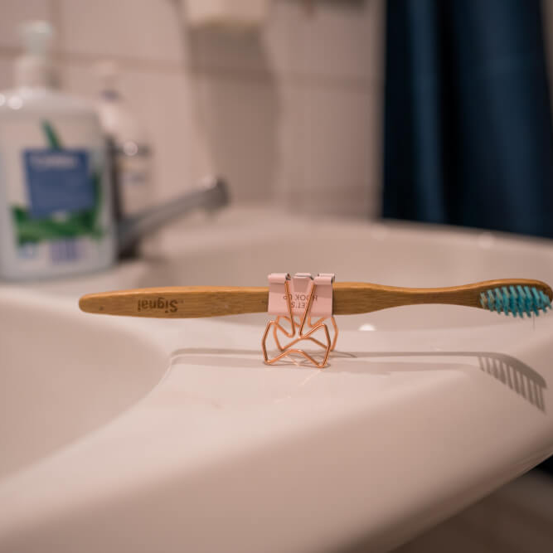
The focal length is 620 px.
**Question:** What distance separates the bamboo toothbrush near (341, 298) from the camera in cm?
**Answer:** 25.8 centimeters

**Question:** Teleop here, how wide is the bamboo toothbrush near (341, 298) so I can set the jaws in cm?
**Answer:** 1.1 centimeters

**Question:** Would a 4.1 centimeters slot accommodate the pink binder clip near (303, 311) widthwise? Reply YES or NO.
**Answer:** YES

